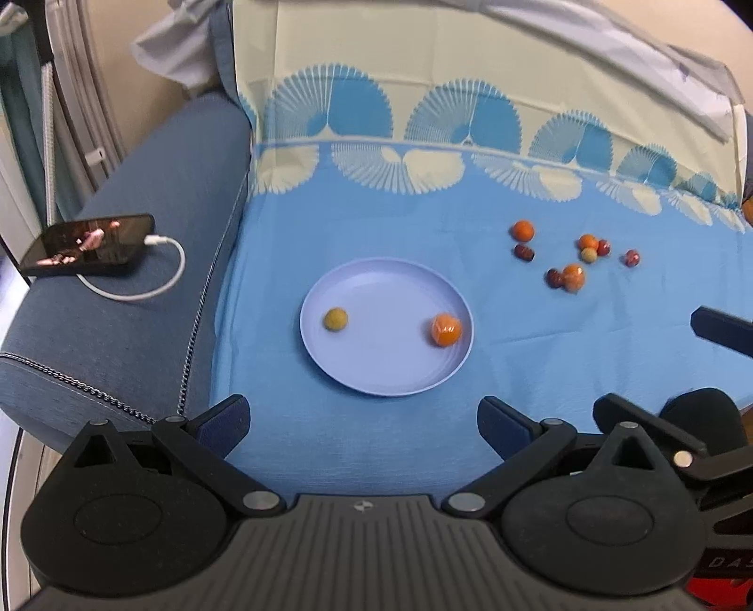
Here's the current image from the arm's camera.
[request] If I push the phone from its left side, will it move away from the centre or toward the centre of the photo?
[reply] toward the centre
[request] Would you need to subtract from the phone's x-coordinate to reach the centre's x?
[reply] no
